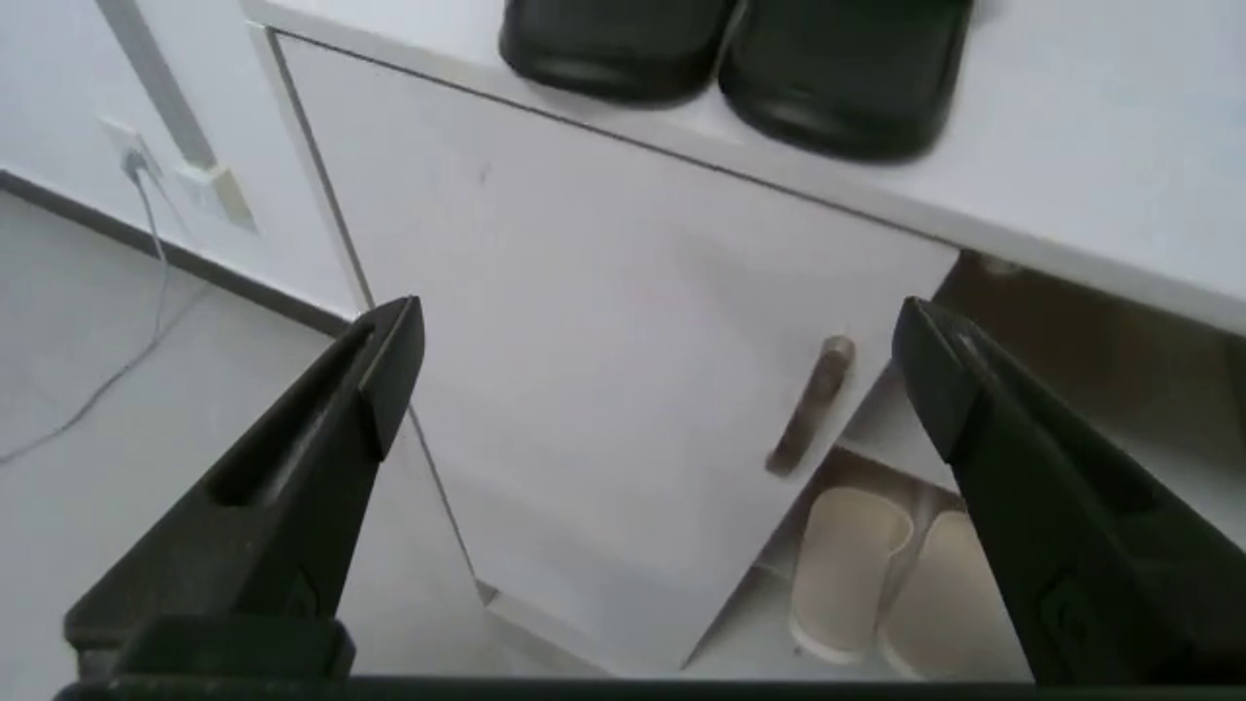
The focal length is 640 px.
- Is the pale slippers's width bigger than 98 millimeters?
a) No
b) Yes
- a) No
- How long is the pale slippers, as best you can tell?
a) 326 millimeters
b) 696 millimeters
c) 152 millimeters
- c) 152 millimeters
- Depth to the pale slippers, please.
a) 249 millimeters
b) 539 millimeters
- b) 539 millimeters
